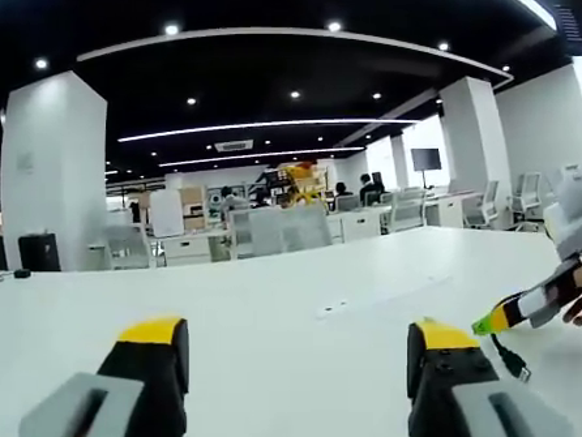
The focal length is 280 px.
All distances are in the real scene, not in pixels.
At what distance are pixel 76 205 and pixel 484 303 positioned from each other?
2.961 meters

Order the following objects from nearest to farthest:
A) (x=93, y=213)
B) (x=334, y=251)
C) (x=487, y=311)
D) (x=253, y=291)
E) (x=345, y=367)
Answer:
(x=345, y=367) < (x=487, y=311) < (x=253, y=291) < (x=334, y=251) < (x=93, y=213)

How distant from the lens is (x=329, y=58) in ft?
10.435

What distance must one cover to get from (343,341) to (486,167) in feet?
13.373

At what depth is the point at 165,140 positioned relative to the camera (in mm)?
4642

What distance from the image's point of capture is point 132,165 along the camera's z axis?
4.865 m

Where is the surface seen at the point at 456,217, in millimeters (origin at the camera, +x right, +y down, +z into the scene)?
(1846, 25, 2701)

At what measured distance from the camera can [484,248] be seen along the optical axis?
0.611 meters

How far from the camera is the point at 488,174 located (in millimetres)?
3218

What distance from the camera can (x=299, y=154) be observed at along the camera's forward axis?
209.83 inches

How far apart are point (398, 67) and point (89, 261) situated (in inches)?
185.33

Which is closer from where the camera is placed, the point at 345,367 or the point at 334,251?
the point at 345,367

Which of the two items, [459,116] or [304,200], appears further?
[459,116]

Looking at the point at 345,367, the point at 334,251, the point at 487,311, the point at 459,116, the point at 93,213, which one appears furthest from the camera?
the point at 459,116

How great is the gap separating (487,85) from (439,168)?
5.634 ft

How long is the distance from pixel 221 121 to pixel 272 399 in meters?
5.295

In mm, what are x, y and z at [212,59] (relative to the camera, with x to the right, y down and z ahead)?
(-992, -1946, 2902)

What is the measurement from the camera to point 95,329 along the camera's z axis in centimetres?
38.4

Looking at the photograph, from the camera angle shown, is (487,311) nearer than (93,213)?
Yes

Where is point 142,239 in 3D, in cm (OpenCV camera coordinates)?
(-122.8, 19.7, 205.9)

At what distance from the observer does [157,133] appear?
4.413m

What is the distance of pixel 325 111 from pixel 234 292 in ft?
16.560

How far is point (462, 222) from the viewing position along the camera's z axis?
2.849 m
